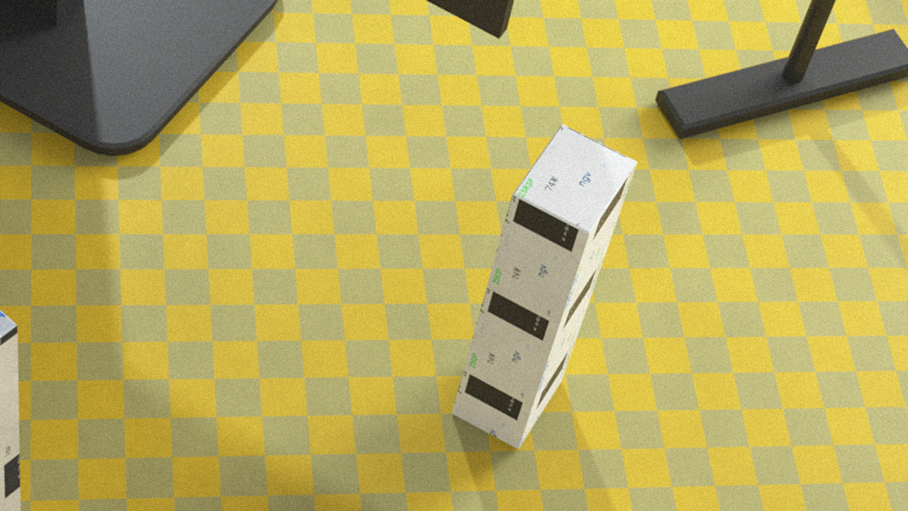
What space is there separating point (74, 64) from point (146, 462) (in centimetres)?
24.5

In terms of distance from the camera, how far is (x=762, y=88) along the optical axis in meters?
1.23

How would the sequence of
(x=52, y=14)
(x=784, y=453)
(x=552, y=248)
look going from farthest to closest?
(x=52, y=14), (x=784, y=453), (x=552, y=248)

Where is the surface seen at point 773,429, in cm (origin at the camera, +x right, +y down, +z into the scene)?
(16.2, 8.9, 110.8)

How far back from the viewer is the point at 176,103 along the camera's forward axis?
1165 mm

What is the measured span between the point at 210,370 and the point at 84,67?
198 mm

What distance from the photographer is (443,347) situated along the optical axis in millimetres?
1108

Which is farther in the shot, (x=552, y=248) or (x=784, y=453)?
(x=784, y=453)

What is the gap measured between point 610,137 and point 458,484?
0.24 meters

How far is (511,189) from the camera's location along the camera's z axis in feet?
3.86

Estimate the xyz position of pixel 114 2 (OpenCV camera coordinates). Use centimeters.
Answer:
(-18.7, -13.9, 119.9)

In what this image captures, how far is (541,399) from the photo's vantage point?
1.07 meters

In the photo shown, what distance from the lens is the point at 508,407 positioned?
41.57 inches

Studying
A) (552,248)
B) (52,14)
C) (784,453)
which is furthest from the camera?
(52,14)

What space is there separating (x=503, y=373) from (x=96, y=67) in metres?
0.30

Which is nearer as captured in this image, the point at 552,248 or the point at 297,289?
the point at 552,248

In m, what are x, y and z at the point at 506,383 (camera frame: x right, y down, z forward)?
(0.025, 0.061, 1.043)

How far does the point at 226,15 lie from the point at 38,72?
0.11 metres

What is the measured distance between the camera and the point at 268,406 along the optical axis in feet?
3.51

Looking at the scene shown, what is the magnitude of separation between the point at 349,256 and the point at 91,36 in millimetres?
192

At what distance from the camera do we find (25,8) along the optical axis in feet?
3.89

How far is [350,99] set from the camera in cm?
119.7
